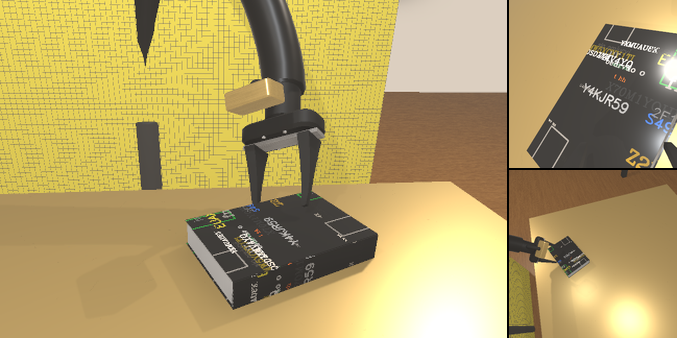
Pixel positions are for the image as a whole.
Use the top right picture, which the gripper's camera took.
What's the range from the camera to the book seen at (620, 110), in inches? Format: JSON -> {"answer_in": 5.3}
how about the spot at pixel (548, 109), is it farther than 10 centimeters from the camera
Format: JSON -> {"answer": true}
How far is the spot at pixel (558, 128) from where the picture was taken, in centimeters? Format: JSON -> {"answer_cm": 16.6}
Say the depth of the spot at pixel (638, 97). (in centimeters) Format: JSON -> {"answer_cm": 12.9}
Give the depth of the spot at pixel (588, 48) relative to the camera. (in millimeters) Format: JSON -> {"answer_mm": 249}
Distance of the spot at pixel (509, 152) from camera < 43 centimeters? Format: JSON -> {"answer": true}
